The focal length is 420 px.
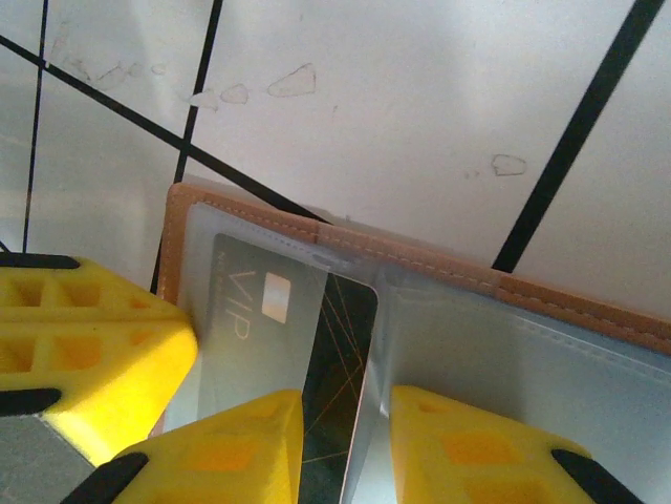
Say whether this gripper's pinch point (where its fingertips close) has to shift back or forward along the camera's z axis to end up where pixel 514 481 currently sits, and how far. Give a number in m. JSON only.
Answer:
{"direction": "back", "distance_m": 0.036}

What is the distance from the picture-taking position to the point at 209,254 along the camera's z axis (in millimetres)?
121

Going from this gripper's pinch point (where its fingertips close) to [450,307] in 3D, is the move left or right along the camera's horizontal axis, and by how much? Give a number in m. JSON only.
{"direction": "right", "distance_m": 0.022}

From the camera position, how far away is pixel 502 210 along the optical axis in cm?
8.1

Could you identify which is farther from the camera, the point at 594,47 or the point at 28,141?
the point at 28,141

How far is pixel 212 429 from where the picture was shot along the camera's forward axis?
7.2 centimetres

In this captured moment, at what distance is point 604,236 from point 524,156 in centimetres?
2.0

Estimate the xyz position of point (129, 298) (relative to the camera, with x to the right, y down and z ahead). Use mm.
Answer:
(-57, 12, 114)

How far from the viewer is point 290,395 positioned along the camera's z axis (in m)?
0.085

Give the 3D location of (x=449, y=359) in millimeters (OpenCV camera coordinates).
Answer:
(24, 21, 86)

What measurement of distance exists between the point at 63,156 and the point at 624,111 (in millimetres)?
193

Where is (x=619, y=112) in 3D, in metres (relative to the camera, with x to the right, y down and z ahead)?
(0.048, -0.024, 0.069)

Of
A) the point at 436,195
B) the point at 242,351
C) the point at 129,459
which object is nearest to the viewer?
the point at 129,459

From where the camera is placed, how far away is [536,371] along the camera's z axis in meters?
0.079

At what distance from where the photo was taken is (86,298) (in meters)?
0.114

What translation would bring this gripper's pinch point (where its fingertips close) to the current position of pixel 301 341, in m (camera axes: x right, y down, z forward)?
(-0.010, -0.013, 0.010)

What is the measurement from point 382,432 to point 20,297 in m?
0.098

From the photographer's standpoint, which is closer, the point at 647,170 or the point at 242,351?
the point at 647,170

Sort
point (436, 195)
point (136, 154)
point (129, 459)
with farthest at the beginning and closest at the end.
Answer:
point (136, 154), point (436, 195), point (129, 459)

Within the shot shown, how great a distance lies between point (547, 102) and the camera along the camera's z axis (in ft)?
0.245

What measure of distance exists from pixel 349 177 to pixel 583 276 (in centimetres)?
5.3

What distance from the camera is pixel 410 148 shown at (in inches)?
3.54

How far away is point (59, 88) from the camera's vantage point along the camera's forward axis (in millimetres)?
167

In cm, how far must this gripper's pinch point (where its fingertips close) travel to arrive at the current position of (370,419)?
0.7

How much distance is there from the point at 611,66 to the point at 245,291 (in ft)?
0.304

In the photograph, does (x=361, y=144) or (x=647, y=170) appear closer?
(x=647, y=170)

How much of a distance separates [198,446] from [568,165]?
0.265 feet
